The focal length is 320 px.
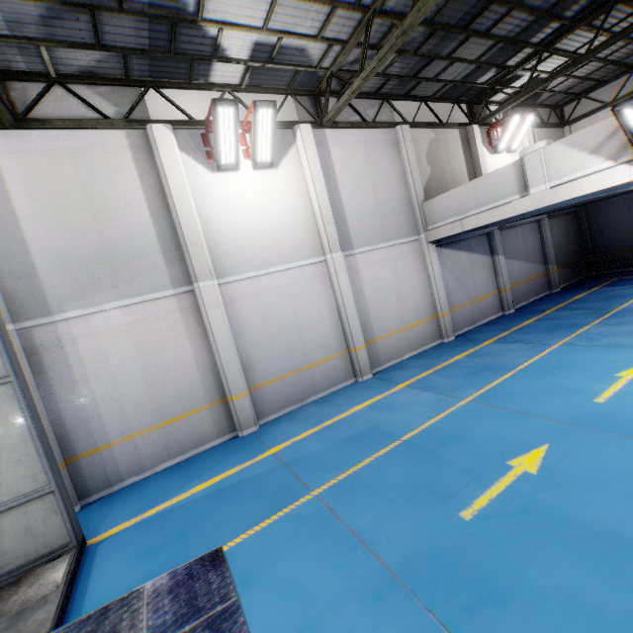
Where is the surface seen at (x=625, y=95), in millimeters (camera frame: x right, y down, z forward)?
(14267, -10204, 14609)

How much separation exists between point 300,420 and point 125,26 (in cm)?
932

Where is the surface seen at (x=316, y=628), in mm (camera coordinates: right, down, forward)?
(-5, 3173, 3219)

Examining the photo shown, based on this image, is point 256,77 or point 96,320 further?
point 256,77

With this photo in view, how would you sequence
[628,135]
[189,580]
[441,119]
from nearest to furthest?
[189,580] < [628,135] < [441,119]

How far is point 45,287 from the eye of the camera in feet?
22.0

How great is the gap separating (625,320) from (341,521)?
10.4m

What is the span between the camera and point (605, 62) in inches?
512

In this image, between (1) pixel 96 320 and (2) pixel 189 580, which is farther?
(1) pixel 96 320

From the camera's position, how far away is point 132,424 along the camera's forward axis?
734 cm

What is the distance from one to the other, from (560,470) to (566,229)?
55.5 feet

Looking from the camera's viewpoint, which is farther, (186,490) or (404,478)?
(186,490)

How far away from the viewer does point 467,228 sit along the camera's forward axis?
33.0ft

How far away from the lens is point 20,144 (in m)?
6.57

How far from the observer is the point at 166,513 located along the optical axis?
5.81 m

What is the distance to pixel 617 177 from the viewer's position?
6793 mm

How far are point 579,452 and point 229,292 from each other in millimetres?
7728

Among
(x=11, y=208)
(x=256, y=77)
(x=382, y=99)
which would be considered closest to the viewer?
(x=11, y=208)

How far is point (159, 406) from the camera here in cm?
762

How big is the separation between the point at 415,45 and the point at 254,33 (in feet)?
15.8

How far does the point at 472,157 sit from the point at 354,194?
21.3 feet

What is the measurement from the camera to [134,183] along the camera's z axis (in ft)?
24.6

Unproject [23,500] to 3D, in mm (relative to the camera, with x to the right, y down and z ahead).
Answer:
(-4568, 2873, 4930)
